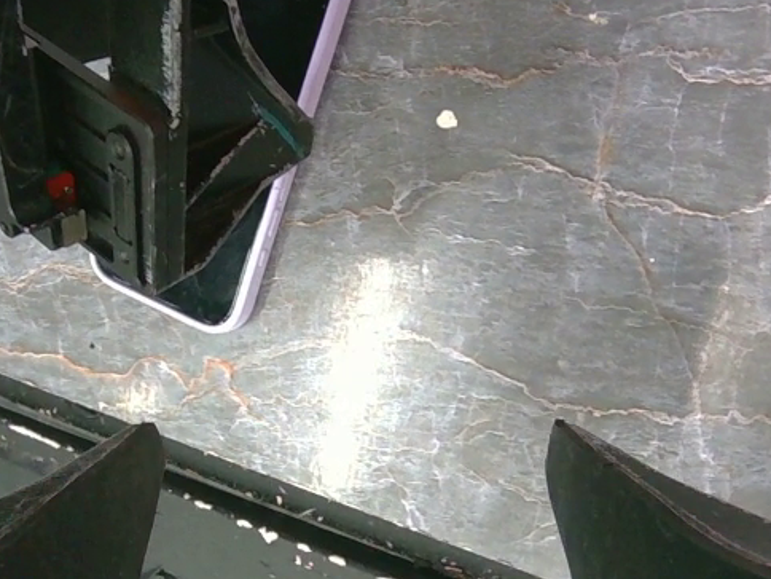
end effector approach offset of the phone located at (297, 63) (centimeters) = 15.3
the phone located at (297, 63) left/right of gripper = left
